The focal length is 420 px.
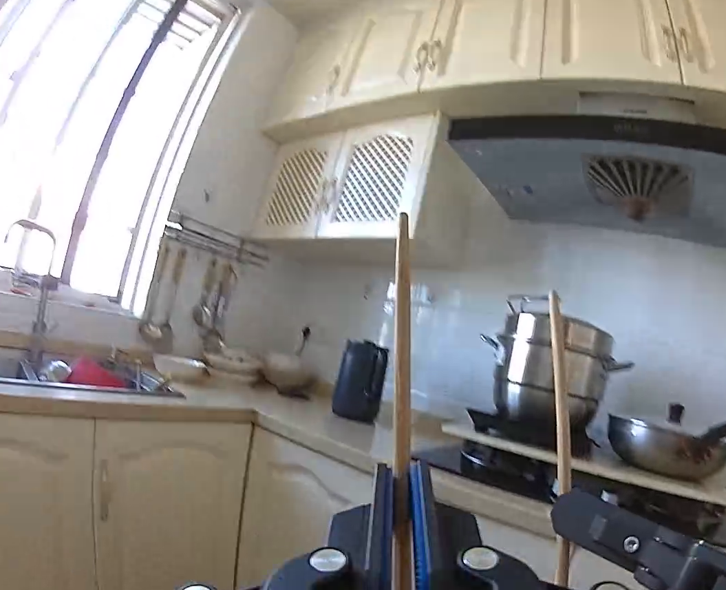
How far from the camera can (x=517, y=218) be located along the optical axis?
135.2cm

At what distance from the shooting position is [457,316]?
141.8 centimetres

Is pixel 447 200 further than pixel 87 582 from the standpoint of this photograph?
Yes

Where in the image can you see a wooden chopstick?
[402, 336]

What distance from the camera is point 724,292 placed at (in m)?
0.907

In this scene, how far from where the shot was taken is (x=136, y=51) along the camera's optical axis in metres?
1.262

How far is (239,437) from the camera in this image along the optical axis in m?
0.986

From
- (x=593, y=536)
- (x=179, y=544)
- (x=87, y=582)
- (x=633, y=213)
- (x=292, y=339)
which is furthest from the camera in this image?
(x=292, y=339)

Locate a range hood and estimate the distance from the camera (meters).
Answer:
[634,177], 0.876 meters

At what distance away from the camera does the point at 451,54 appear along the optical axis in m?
1.151

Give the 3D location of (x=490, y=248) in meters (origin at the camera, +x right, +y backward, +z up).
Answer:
(0.430, -1.402, 0.168)

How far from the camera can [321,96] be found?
147.2 cm

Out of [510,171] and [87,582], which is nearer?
[87,582]

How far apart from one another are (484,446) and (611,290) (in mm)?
645

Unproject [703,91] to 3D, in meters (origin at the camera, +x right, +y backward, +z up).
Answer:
(0.787, -0.695, 0.548)

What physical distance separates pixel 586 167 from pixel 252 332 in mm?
1344

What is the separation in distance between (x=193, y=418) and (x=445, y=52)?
1.247 m

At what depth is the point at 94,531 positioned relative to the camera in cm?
66.2

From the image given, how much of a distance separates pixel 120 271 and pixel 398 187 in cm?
99.8
